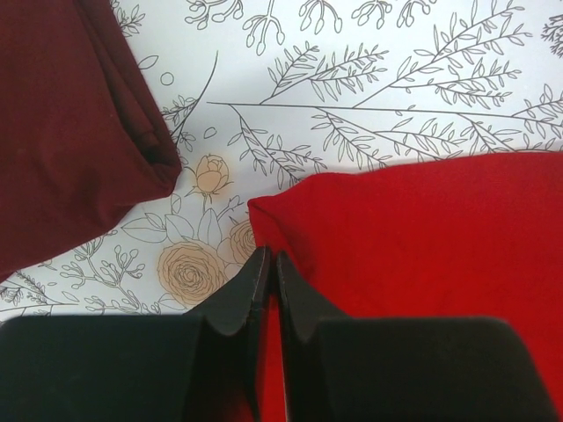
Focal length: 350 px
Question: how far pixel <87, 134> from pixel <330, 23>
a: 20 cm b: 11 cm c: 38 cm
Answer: b

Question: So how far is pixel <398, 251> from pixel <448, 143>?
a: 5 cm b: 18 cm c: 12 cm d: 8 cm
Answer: a

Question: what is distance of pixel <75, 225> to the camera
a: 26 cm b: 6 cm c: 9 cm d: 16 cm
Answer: d

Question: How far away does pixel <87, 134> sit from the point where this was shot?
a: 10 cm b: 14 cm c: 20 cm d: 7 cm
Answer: b

